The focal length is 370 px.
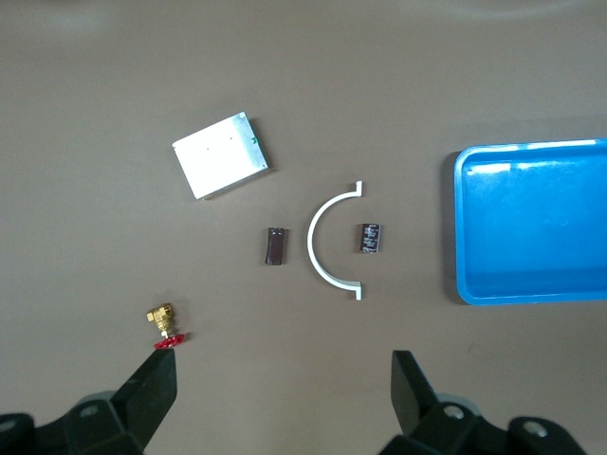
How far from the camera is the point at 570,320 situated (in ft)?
2.096

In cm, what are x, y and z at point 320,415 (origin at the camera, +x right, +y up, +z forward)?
(2.5, -33.5, 66.5)

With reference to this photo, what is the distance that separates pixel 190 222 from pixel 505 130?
1.848ft

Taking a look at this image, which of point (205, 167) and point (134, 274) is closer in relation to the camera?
point (205, 167)

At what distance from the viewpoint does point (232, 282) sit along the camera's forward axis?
65.1 cm

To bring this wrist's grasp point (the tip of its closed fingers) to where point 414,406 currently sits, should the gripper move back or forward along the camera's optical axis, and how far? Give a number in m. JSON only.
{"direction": "back", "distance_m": 0.047}

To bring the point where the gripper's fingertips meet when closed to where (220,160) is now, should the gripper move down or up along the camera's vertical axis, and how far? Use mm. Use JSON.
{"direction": "up", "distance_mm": 177}

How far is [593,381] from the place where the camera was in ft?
2.119

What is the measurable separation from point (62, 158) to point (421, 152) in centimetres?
62.7

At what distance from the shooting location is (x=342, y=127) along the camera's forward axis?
24.64 inches

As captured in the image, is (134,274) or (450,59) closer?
(450,59)

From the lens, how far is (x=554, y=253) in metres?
0.629

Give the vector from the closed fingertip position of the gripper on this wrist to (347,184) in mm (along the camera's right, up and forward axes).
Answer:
(81, 143, 468)

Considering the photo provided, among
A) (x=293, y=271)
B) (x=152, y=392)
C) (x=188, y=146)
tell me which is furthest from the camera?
(x=293, y=271)

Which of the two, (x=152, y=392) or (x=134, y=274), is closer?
(x=152, y=392)

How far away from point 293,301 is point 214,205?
21.9 cm

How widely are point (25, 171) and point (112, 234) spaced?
19.0 centimetres

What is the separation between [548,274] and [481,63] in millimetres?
379

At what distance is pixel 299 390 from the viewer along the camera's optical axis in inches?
26.08

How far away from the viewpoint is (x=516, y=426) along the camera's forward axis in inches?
3.86

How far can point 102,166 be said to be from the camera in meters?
0.641

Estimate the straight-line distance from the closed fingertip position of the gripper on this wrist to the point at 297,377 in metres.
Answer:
0.536

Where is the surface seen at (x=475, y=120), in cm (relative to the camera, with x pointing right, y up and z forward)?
(28.6, 18.8, 61.9)

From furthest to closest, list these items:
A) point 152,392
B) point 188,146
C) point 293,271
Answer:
point 293,271
point 188,146
point 152,392

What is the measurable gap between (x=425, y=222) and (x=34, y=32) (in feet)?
2.449

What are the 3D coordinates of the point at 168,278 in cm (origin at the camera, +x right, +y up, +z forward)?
(-24.6, -8.3, 65.4)

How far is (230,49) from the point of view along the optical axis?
621 millimetres
